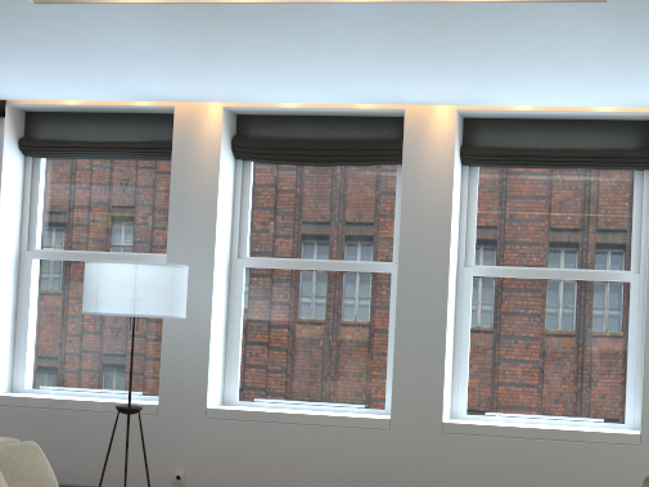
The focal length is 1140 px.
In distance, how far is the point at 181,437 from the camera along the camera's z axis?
890 cm

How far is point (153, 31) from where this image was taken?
22.0 ft

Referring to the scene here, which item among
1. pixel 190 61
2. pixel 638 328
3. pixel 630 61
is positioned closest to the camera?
pixel 630 61

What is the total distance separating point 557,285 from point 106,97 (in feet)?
12.1

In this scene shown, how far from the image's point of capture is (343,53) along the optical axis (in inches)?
271

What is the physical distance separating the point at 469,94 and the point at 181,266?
231cm

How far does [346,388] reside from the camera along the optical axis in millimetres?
8910

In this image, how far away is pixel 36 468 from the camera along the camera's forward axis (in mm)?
6089

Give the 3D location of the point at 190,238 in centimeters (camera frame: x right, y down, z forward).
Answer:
(-102, -4, 900)

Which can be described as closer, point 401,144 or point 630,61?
point 630,61

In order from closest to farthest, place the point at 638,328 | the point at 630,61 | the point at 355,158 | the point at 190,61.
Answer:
the point at 630,61 < the point at 190,61 < the point at 638,328 < the point at 355,158

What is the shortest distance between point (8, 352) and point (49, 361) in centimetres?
34

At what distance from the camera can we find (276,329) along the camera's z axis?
359 inches

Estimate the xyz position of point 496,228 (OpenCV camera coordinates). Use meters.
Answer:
(1.33, -0.12, 8.71)

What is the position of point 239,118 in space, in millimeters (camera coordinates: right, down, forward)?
(-665, -992, 9275)

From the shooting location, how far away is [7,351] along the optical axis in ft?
31.6

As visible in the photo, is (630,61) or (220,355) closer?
(630,61)

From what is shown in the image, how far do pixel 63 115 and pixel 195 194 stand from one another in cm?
149

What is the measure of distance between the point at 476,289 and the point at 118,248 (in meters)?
2.98

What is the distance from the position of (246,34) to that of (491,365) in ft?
11.1

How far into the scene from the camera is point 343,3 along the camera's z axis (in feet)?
19.0

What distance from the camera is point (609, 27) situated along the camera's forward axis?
5.87m
